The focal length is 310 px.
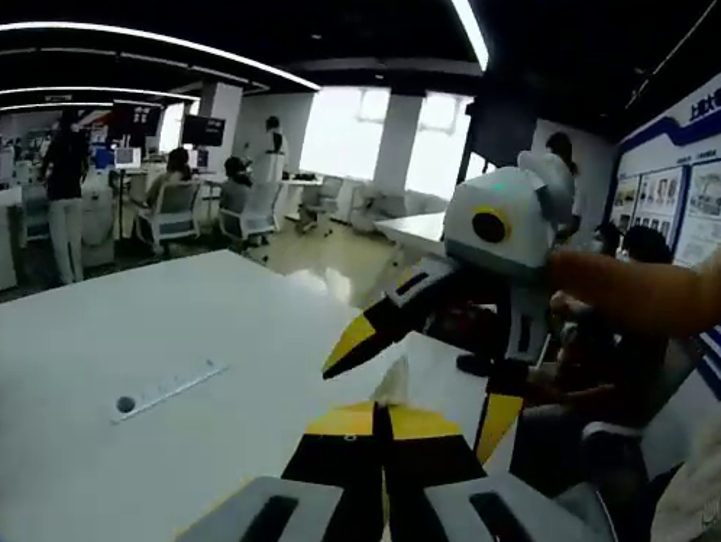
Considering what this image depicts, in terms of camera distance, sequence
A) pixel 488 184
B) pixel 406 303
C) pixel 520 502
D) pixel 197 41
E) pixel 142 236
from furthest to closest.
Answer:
pixel 197 41 → pixel 142 236 → pixel 406 303 → pixel 488 184 → pixel 520 502

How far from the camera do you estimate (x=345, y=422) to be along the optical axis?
3.66 inches

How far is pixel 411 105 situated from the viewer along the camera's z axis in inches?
180.36

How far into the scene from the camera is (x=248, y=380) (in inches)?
21.97

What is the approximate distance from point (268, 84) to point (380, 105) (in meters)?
2.685

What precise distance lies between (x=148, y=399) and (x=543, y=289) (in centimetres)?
61.3

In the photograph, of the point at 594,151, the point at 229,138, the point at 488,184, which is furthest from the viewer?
the point at 229,138

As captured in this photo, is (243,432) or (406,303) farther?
(243,432)

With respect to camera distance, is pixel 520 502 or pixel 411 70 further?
pixel 411 70

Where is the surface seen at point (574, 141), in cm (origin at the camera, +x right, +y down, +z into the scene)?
(315.6, -191.8, 344.4)

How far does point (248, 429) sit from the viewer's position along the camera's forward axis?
44.3 cm

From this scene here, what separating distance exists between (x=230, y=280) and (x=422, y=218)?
8.564 feet

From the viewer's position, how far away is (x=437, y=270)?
0.721ft

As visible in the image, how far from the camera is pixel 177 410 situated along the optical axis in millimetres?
429

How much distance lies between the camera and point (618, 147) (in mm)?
3029

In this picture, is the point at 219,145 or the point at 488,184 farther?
the point at 219,145

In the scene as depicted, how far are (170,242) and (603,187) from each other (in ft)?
17.966

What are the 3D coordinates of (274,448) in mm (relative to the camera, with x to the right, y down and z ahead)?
(-142, 284, 419)

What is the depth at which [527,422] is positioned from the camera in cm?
83.8

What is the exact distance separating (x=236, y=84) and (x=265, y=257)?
4855 mm

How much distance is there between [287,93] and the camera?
5.567m

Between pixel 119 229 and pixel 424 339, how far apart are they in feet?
11.528

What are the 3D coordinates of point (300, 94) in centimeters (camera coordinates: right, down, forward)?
(-128.1, -355.8, 543.6)
